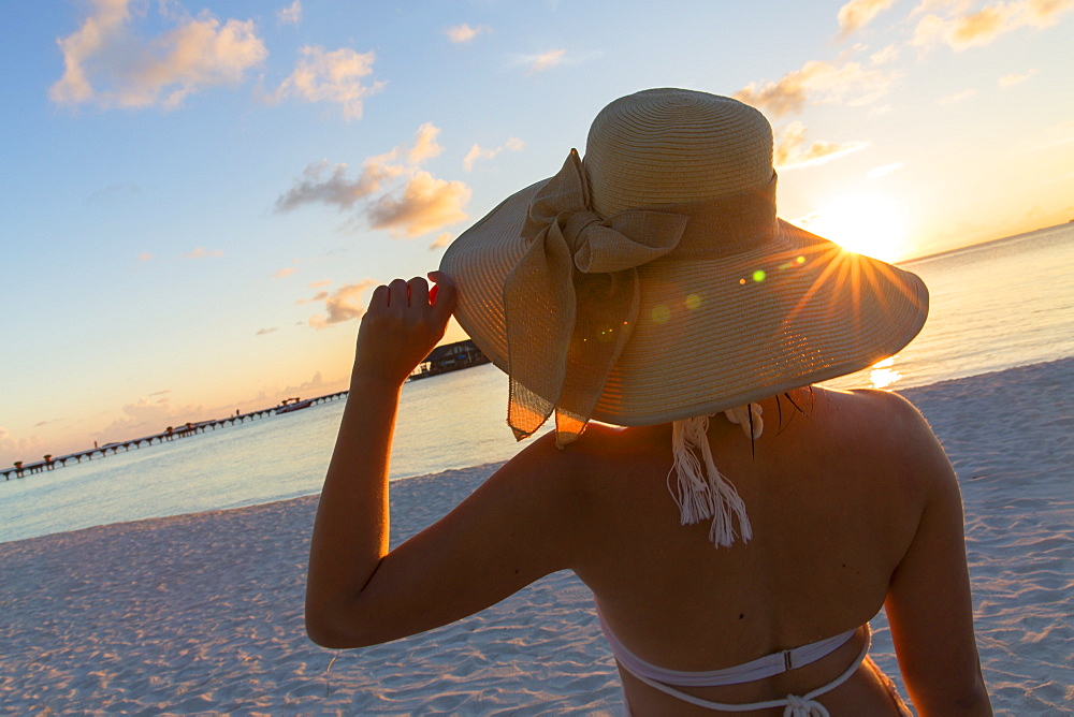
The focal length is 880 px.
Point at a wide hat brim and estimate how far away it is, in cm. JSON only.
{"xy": [711, 318], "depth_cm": 77.4}
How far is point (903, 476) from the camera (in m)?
0.81
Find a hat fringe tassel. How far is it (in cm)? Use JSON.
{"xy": [705, 485], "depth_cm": 76.9}
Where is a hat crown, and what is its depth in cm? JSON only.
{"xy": [673, 149], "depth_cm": 78.9}
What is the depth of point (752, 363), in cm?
74.5
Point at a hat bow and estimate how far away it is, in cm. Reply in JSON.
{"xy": [575, 300], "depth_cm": 77.3}
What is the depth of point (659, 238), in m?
0.78
